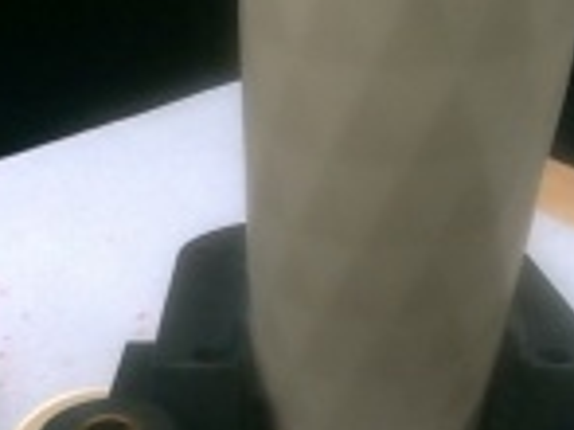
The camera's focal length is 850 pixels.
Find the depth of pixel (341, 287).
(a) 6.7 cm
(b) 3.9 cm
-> a
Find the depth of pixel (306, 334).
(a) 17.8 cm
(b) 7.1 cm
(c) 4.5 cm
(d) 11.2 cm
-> b
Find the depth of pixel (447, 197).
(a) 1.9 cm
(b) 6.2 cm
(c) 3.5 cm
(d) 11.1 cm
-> b
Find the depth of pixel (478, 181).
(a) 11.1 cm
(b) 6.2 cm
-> b
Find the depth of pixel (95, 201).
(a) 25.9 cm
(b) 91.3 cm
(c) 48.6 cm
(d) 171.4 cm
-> c
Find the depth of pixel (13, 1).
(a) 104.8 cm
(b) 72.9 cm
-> a
